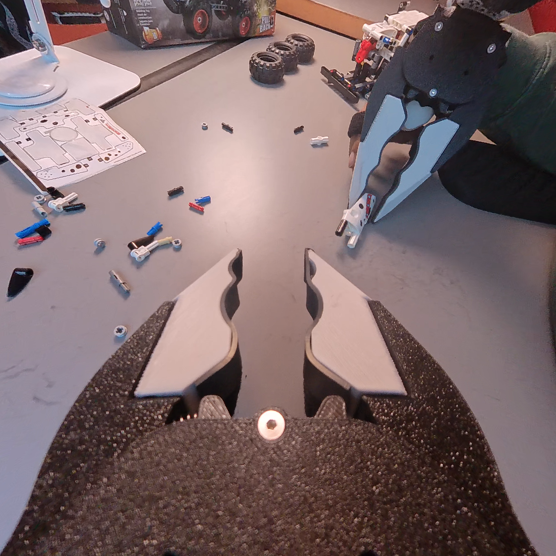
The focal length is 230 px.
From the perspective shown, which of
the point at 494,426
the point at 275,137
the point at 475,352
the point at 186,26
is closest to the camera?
the point at 494,426

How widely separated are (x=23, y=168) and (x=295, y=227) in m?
0.261

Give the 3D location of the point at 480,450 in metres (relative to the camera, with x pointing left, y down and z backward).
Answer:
(-0.045, 0.039, -0.052)

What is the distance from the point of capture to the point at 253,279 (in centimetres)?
20.3

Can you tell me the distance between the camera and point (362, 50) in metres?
0.353

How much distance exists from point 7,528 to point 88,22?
88.60 inches

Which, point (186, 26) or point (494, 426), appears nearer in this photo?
point (494, 426)

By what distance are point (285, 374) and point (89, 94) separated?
1.348 ft

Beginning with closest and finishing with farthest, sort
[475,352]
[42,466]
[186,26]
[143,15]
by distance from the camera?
[42,466], [475,352], [143,15], [186,26]

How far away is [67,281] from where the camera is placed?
0.597 feet

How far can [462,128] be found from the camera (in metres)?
0.202

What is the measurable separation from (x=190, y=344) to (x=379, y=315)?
6.8 centimetres

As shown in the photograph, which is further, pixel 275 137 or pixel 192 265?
pixel 275 137

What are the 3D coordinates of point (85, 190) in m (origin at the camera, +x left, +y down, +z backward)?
(0.187, -0.085, -0.227)

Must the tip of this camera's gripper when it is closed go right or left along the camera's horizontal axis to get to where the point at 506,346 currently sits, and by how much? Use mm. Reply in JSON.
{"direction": "right", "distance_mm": 197}

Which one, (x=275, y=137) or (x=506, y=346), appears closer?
(x=506, y=346)

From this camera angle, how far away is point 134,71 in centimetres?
34.5

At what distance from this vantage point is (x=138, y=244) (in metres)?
0.201

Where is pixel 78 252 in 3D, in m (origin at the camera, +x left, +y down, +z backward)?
(0.166, -0.021, -0.195)

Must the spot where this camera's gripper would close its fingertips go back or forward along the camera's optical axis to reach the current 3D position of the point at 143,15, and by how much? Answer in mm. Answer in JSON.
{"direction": "forward", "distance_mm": 199}

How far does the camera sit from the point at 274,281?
205mm

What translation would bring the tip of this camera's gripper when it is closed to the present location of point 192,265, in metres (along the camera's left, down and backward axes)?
(0.074, 0.003, -0.050)

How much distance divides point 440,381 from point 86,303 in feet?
0.721

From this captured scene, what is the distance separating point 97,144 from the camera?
250 mm

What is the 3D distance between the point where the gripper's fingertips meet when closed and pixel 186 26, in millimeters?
489

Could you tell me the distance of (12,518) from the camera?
0.119 meters

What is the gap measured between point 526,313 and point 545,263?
0.277 feet
